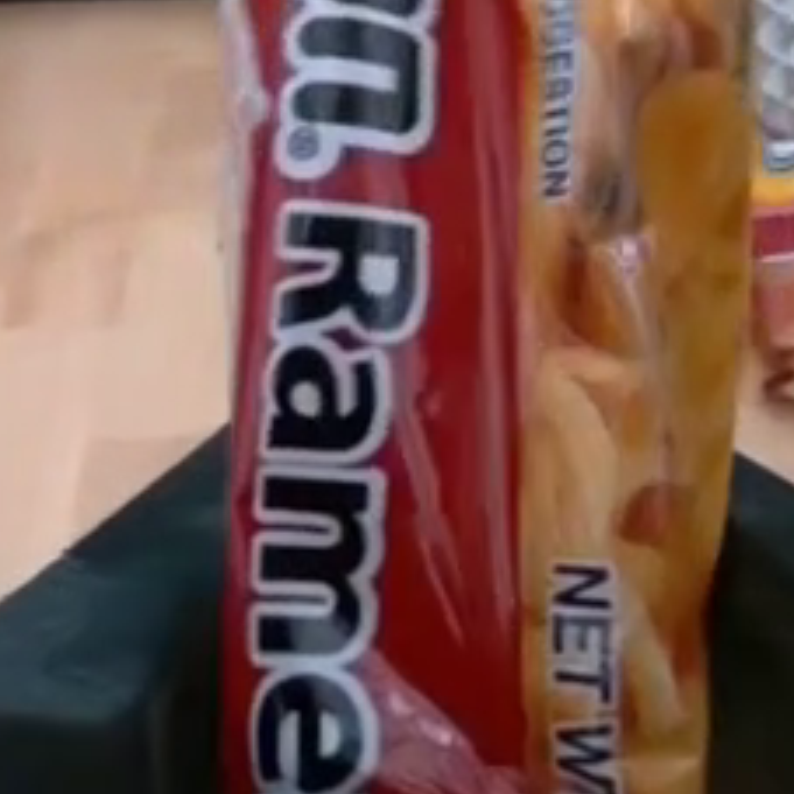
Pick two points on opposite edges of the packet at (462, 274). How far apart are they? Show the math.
True span ≈ 3.3 cm
Endpoints: (236, 268), (746, 282)
Span in pixels = √((746 − 236)² + (282 − 268)²) = 510 px
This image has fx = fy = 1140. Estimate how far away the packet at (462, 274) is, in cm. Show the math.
Distance from the camera = focal length × true span / span in pixels = 1140 × 3.3 / 510 = 7.4 cm
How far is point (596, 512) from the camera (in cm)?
6.8
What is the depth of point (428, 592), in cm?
6.7
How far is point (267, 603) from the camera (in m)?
0.066
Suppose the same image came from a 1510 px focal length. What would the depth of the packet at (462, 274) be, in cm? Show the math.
Distance from the camera = focal length × true span / span in pixels = 1510 × 3.3 / 510 = 9.8 cm
